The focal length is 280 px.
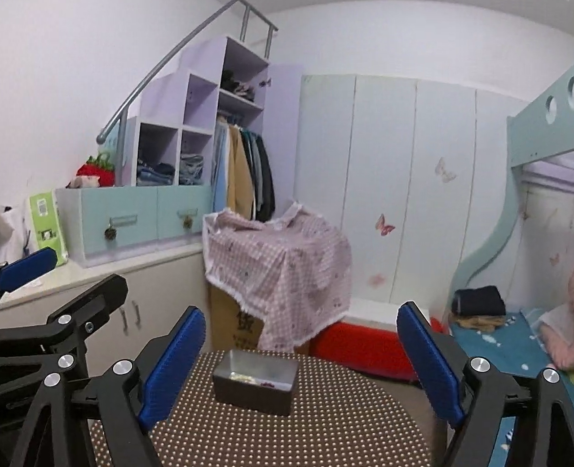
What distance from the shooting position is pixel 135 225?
1.051 metres

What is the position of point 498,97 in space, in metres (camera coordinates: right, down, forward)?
(1.317, -0.870, 1.214)

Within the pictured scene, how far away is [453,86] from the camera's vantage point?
4.408ft

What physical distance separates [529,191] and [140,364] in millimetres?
1921

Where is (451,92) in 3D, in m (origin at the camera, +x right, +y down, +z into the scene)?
(1.017, -0.890, 1.358)

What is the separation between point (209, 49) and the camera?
1.367 meters

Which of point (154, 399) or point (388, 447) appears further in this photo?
point (388, 447)

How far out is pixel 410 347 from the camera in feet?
0.310

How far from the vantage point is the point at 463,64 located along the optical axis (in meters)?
1.292

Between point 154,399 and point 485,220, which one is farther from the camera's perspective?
point 485,220

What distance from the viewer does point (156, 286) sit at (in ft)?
3.508

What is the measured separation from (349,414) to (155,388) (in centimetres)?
47.7

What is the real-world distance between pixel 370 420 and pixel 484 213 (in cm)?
149.8

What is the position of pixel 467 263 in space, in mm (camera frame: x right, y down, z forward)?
(1098, 179, 1434)

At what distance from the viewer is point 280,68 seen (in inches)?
68.22

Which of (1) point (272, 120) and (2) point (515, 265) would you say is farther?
(1) point (272, 120)

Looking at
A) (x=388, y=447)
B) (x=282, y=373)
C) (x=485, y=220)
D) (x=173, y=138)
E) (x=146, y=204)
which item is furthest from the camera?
(x=485, y=220)

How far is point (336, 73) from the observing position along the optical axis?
1.679 metres

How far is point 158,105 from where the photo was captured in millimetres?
1253

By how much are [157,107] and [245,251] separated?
902 mm

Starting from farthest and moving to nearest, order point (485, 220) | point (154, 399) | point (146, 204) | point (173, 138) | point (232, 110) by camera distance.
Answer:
point (232, 110), point (485, 220), point (173, 138), point (146, 204), point (154, 399)

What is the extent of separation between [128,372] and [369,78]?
1939 mm

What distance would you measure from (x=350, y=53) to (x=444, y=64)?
656 mm
